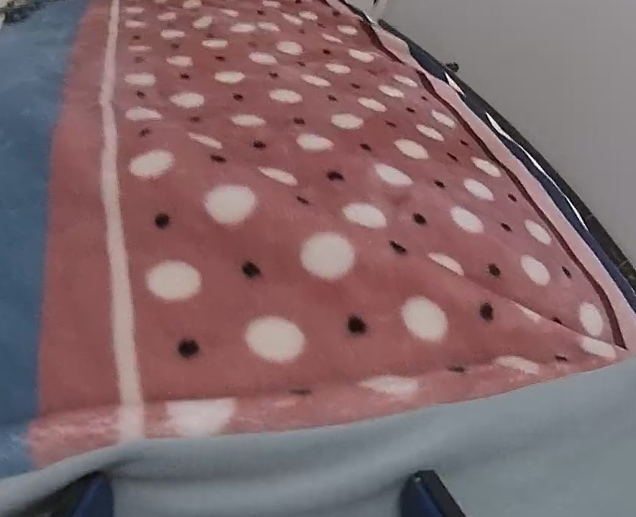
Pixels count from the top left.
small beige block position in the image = can't see any small beige block
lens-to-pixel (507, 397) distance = 0.15 m
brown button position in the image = not in the image
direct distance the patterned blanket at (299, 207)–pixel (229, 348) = 0.07 m
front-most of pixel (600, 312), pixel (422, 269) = pixel (422, 269)
